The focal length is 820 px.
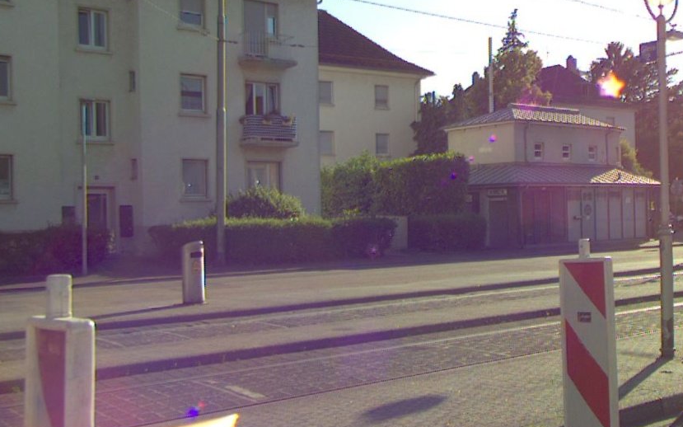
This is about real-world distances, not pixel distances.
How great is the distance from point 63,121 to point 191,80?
458 cm

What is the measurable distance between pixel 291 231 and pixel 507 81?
136 feet

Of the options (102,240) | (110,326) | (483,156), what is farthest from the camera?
(483,156)

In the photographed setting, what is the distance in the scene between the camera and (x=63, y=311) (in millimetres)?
13437

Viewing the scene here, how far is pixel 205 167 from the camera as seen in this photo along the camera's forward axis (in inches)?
1158

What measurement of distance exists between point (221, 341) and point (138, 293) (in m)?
7.94

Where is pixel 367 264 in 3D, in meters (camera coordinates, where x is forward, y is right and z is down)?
(24.84, 0.82, 1.48)

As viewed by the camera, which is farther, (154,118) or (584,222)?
(584,222)

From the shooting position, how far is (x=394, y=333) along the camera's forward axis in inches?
410

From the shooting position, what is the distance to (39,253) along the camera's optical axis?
85.0ft

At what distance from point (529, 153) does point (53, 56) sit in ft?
65.3

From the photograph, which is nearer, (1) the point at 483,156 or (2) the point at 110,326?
(2) the point at 110,326

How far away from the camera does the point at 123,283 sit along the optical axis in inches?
808

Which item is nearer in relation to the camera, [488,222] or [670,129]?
[670,129]

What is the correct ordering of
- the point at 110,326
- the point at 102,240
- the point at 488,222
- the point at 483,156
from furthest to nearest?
1. the point at 483,156
2. the point at 488,222
3. the point at 102,240
4. the point at 110,326

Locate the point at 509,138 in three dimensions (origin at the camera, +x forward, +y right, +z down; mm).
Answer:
(35710, 7463, -3189)

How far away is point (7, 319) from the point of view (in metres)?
12.6

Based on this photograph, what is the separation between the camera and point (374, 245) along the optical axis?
92.1 ft

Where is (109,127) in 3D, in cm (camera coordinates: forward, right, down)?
(2789, -766, -277)

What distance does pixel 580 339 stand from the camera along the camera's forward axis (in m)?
9.63

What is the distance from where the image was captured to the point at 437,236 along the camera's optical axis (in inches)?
1184

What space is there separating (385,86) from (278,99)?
69.2 feet

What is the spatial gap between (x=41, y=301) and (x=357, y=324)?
785cm
